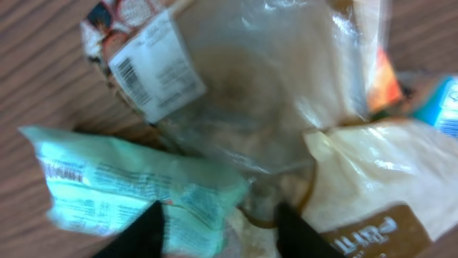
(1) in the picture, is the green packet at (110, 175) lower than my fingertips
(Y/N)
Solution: N
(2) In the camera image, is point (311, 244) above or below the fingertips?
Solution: below
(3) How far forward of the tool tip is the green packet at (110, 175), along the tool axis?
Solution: 39 millimetres
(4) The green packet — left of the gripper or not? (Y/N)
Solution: Y
